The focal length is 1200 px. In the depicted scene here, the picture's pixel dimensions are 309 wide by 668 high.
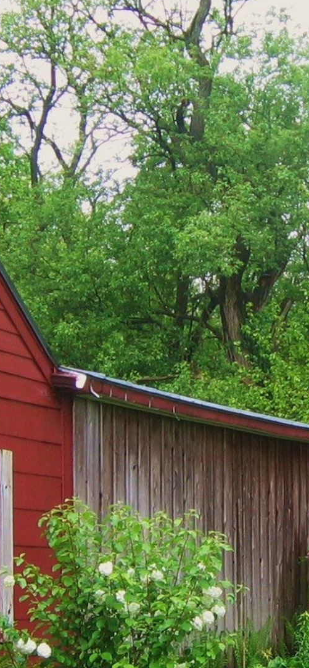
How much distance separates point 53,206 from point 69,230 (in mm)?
689

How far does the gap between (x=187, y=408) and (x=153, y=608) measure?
4324 mm

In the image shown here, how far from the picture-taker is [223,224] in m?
25.9

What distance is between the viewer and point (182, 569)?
768 centimetres

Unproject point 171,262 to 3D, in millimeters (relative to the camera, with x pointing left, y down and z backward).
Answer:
(-376, -1612, -27318)

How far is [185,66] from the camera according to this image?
28.7 metres

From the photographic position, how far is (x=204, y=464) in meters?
12.6

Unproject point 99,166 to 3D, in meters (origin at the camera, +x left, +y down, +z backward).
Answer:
(1.45, -4.41, -31.86)

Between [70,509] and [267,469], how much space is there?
6.11 meters

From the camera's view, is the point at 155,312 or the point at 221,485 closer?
the point at 221,485

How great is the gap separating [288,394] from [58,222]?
28.9 ft

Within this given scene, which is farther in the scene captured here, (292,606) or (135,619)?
(292,606)

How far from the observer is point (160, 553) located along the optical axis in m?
7.95

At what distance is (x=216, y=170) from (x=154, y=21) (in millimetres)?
5087

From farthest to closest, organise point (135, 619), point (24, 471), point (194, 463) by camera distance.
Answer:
point (194, 463) > point (24, 471) > point (135, 619)

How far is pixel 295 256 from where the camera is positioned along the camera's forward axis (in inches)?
1165

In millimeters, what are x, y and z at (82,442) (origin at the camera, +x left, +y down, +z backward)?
(631, 961, -10528)

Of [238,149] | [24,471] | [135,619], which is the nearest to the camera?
[135,619]

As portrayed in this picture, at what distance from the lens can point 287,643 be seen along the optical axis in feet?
45.9

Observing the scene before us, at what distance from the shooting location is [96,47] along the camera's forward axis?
102 feet

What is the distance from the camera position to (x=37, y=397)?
10125 millimetres

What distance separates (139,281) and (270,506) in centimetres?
1389
